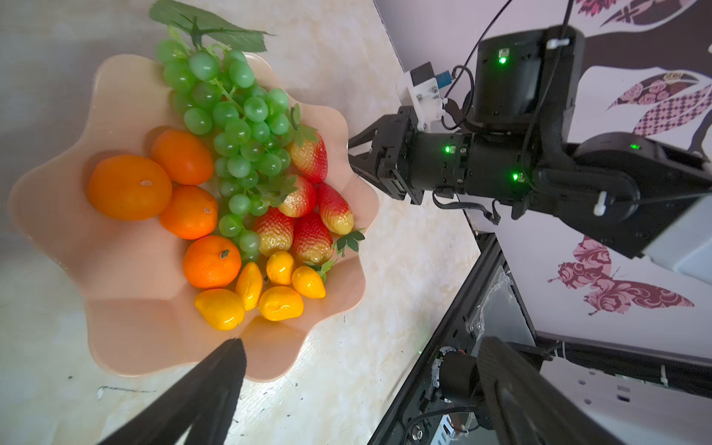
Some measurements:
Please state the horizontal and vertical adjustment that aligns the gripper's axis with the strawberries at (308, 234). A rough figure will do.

You'd move 5 cm left and 4 cm down.

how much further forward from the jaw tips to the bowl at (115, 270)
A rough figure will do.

8 cm in the pointing direction.

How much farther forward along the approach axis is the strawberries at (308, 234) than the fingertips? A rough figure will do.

Looks like 15 cm.

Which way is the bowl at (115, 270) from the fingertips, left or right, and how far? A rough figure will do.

Maybe 17 cm left.

